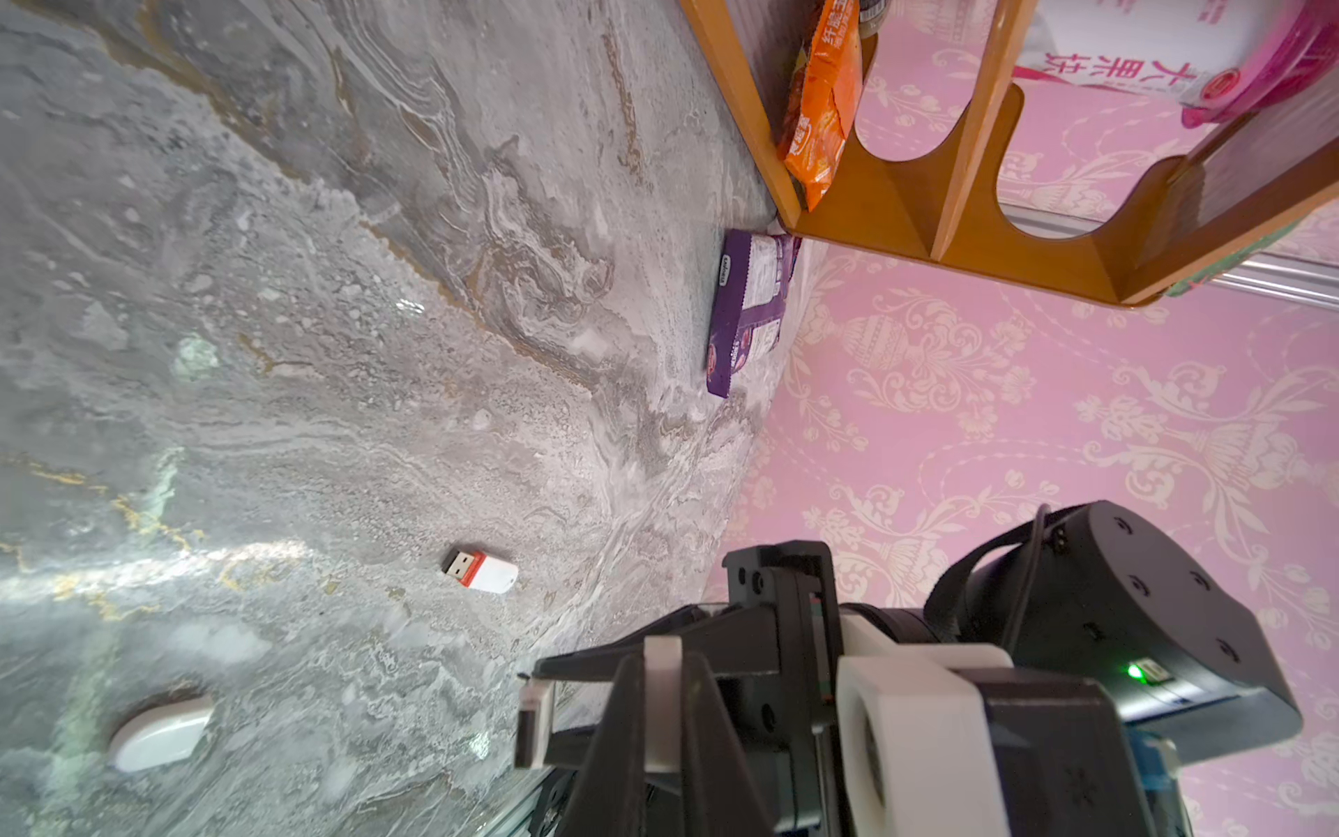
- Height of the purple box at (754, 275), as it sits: 1.3 in.
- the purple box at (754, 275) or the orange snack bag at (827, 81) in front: The orange snack bag.
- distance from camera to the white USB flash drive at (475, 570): 9.7 in.
